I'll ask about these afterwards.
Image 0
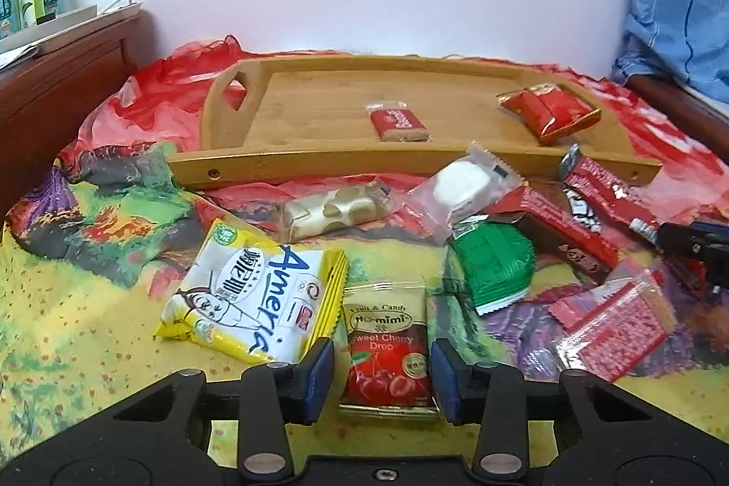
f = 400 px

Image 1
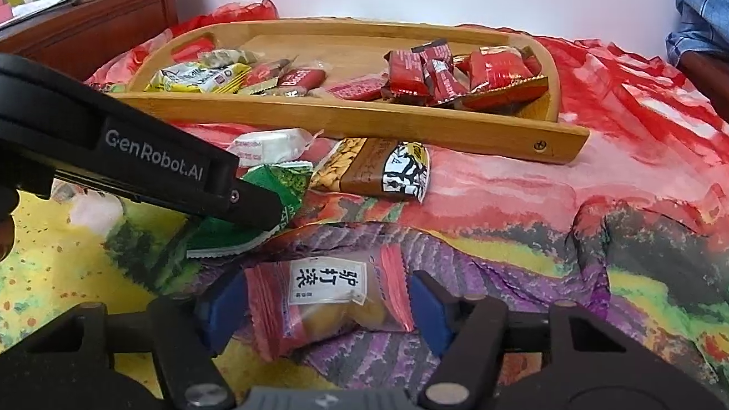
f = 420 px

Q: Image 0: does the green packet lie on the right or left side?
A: right
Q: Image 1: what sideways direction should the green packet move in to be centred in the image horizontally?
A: right
